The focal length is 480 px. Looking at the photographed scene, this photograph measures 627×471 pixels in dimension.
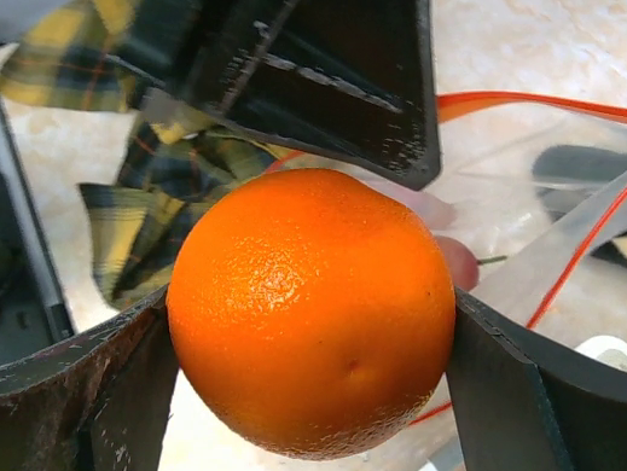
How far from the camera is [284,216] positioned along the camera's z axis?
0.109 m

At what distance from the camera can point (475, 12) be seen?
49.1 centimetres

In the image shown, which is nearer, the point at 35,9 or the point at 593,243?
the point at 593,243

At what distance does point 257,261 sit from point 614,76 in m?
0.500

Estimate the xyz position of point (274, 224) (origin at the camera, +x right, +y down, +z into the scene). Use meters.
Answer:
(-0.009, -0.003, 0.108)

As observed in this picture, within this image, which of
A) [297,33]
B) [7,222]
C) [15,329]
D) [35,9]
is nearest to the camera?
[297,33]

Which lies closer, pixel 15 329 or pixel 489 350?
pixel 489 350

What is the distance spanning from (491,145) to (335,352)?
389 mm

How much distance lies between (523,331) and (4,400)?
0.096 metres

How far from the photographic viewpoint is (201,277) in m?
0.108

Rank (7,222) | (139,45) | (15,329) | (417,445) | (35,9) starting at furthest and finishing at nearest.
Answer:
1. (35,9)
2. (7,222)
3. (15,329)
4. (417,445)
5. (139,45)

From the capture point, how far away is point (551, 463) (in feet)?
0.258

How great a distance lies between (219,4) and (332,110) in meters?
0.048

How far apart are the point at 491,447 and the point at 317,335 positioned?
0.049 metres

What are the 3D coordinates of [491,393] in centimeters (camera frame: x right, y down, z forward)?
(4.0, 3.6, 10.5)

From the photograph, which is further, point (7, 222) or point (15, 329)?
point (7, 222)

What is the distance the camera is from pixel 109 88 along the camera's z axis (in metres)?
0.471

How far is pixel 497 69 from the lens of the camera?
1.527 feet

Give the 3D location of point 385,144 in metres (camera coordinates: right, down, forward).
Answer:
(0.023, -0.029, 0.148)

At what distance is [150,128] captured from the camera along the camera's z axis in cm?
40.3

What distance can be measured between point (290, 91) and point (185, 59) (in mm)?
33

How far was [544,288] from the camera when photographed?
385 millimetres

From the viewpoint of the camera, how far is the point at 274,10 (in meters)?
0.102
